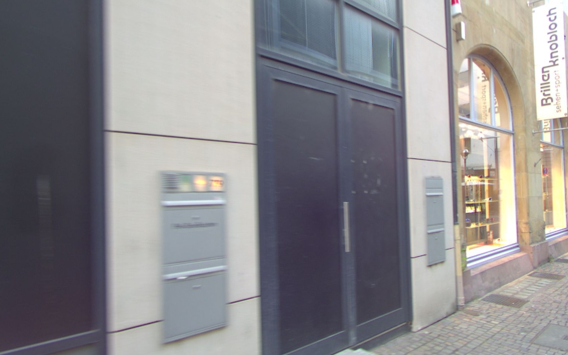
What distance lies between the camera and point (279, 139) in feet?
9.49

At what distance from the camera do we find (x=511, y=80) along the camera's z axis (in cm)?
708

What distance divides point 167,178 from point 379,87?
2.38 metres

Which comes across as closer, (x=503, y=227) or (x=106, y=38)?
(x=106, y=38)

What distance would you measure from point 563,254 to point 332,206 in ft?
25.1

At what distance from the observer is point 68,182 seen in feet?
6.42

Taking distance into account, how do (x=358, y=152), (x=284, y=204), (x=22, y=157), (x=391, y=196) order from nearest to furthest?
(x=22, y=157)
(x=284, y=204)
(x=358, y=152)
(x=391, y=196)

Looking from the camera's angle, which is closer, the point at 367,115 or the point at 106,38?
the point at 106,38

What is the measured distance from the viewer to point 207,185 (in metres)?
2.44

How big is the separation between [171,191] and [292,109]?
117cm

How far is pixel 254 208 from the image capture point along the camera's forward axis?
105 inches

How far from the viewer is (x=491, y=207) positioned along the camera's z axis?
7376 millimetres

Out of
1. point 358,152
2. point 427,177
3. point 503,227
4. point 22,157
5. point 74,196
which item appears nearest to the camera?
point 22,157

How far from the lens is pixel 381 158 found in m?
3.77

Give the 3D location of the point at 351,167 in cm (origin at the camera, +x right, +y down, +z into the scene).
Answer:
(61, -8, 345)

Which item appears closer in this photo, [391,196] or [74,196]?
[74,196]

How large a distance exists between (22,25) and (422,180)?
364cm

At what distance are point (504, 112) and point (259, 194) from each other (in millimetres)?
6767

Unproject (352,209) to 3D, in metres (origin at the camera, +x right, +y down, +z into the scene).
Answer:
(0.61, 0.27, 3.40)

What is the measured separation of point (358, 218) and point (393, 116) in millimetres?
1158

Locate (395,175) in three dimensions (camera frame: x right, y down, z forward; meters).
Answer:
(1.13, -0.02, 3.90)

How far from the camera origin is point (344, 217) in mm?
3294

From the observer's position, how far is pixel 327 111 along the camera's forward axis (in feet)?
10.7
